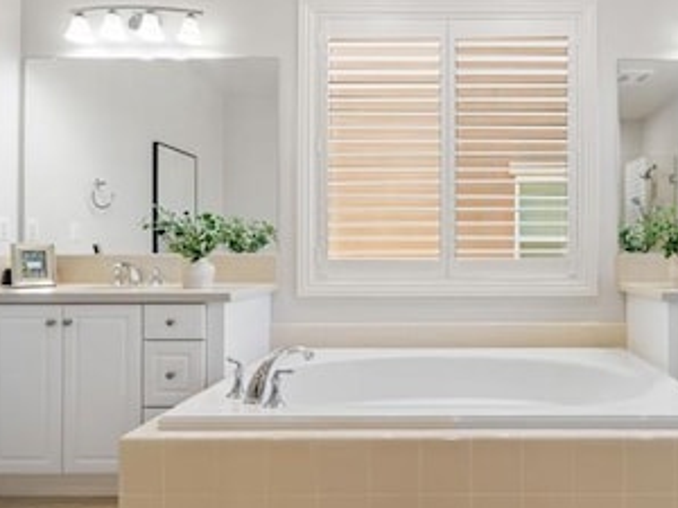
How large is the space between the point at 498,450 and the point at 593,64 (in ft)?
6.90

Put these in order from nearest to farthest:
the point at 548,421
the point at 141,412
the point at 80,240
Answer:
the point at 548,421 → the point at 141,412 → the point at 80,240

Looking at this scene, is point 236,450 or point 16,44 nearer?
point 236,450

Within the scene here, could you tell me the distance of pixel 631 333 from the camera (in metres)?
3.26

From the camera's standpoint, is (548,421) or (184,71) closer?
(548,421)

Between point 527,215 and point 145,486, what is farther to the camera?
point 527,215

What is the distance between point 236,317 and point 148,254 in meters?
0.76

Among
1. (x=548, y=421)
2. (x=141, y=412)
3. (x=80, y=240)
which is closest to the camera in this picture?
(x=548, y=421)

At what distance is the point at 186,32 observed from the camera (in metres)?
3.61

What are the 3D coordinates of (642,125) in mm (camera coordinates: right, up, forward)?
(1392, 592, 3323)

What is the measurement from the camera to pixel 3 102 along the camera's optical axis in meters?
3.67

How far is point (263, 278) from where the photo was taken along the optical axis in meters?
3.60

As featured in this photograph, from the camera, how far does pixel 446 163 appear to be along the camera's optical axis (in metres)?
3.48

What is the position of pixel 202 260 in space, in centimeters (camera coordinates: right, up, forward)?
(-56, -3, 335)

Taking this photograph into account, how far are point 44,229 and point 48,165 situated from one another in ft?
0.96

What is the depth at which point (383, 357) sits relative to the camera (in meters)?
3.17

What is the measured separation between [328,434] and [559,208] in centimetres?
184

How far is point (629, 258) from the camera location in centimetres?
335

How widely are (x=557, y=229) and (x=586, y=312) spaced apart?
1.34ft

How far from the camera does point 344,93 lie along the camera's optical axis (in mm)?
3563

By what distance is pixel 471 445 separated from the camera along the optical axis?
6.47 feet

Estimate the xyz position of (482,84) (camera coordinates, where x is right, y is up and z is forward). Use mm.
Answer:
(668, 785, 3459)

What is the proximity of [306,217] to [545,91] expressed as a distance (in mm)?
1250
